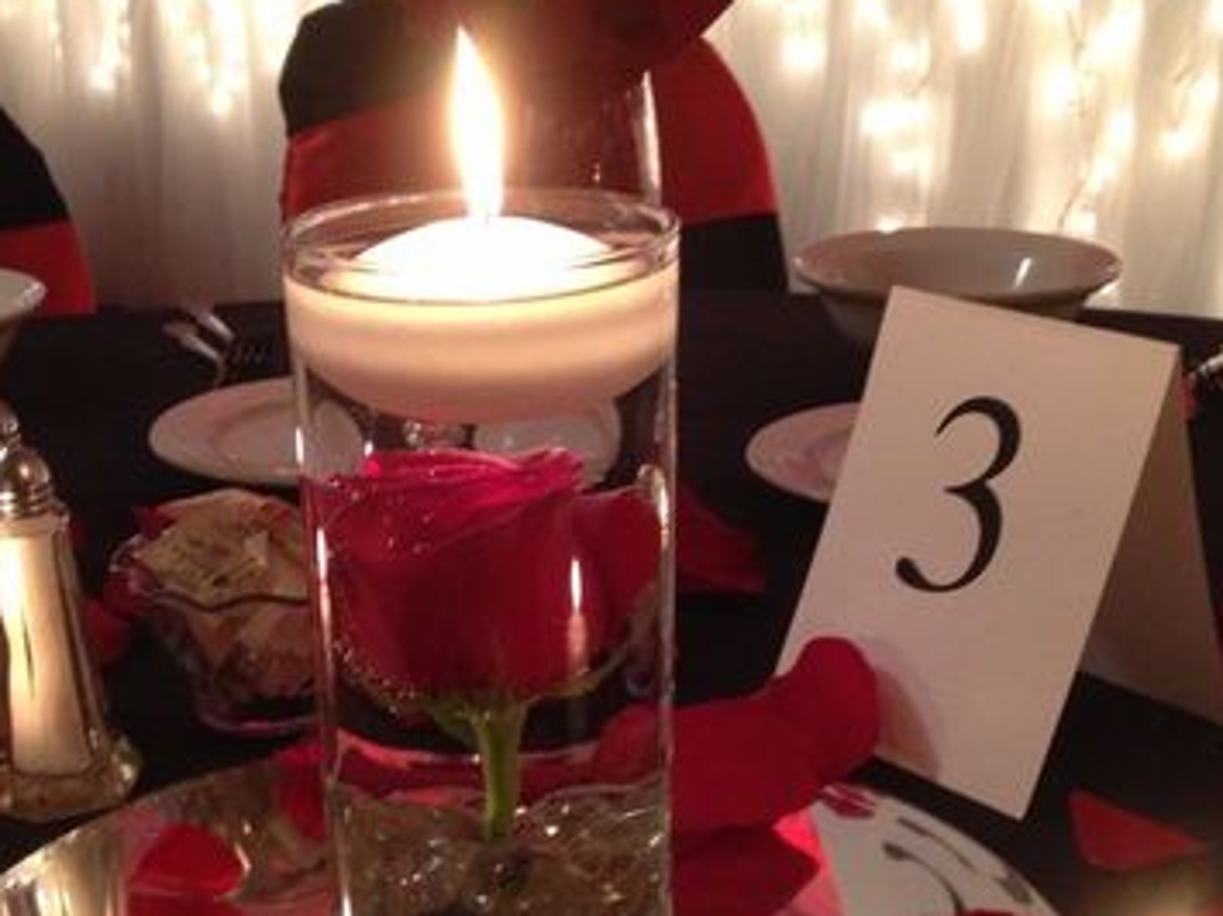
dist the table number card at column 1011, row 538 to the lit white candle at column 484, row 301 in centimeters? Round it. Taking depth into account, the table number card at column 1011, row 538 and the lit white candle at column 484, row 301 are 21 centimetres apart.
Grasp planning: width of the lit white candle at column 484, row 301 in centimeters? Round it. The lit white candle at column 484, row 301 measures 8 centimetres across.
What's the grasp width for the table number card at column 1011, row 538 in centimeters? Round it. Measured across, the table number card at column 1011, row 538 comes to 9 centimetres.
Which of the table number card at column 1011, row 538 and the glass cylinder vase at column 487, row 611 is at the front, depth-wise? Comparing the table number card at column 1011, row 538 and the glass cylinder vase at column 487, row 611, the smaller distance from the camera belongs to the glass cylinder vase.
